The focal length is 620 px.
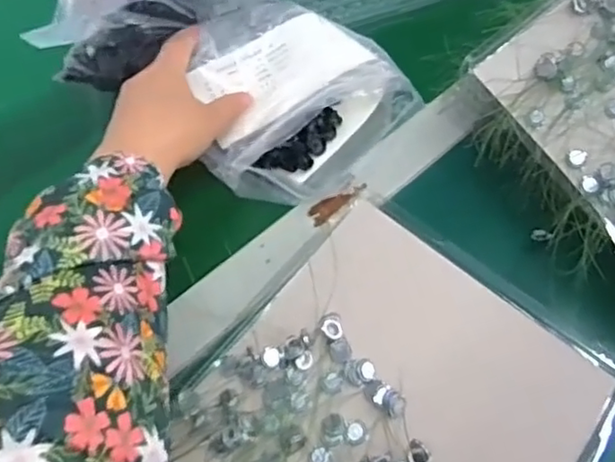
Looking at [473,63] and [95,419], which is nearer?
[95,419]

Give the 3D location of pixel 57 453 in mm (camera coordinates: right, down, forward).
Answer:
(-89, 79, 248)

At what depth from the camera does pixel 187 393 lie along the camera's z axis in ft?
1.22

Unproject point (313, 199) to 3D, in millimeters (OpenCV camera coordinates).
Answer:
(6, -25, 445)

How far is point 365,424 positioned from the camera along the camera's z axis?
1.180ft

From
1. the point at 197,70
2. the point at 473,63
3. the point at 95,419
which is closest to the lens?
the point at 95,419

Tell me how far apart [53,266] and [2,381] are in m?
0.06

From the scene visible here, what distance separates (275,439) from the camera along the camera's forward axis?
14.18 inches

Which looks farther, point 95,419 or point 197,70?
point 197,70

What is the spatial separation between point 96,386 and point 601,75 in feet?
1.09

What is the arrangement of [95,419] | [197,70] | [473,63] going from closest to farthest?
[95,419], [473,63], [197,70]

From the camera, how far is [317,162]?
1.531 feet

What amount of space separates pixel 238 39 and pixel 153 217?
207 millimetres

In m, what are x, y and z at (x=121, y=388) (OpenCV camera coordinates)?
(-0.078, 0.066, 0.285)

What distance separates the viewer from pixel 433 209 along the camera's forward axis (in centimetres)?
44.7

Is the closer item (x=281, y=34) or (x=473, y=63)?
(x=473, y=63)

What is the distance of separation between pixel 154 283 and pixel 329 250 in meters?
0.12

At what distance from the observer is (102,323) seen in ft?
0.96

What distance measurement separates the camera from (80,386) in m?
0.27

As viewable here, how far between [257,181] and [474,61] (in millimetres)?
174

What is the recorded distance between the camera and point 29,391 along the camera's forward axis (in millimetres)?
258

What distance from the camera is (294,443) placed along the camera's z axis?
0.36 m

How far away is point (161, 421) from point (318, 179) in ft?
0.70
